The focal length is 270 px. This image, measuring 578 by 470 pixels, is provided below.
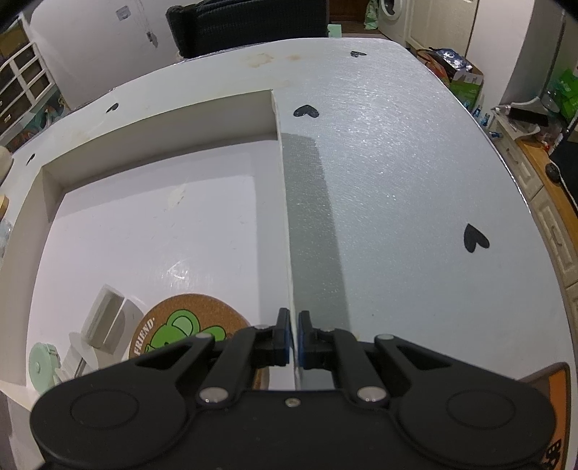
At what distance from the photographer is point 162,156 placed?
0.247 metres

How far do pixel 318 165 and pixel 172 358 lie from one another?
0.195 meters

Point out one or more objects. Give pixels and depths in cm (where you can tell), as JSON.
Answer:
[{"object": "cork coaster", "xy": [188, 325], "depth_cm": 16.0}, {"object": "white tray", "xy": [285, 203]}, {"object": "small white box", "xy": [103, 318], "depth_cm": 15.0}, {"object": "mint-green disc", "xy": [42, 365]}]

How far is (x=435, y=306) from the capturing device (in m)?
0.163

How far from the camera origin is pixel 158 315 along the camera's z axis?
16.4 cm

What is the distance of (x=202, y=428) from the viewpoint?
0.143 feet

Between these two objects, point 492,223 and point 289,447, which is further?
point 492,223

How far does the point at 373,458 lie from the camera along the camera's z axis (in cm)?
3.7

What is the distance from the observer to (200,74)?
335 millimetres

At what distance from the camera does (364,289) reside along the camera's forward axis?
0.172 m

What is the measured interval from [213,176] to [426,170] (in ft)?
0.626

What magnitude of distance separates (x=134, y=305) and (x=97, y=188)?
0.546 ft

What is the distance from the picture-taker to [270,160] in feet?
0.747

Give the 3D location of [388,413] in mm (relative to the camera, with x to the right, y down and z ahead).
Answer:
(20, 35, 48)

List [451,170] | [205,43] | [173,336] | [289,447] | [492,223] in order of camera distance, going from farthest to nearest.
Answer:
[205,43], [451,170], [492,223], [173,336], [289,447]

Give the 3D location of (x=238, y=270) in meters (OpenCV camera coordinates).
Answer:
(-0.039, 0.013, 0.184)

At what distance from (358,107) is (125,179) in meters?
0.264

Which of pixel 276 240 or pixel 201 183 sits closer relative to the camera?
pixel 276 240
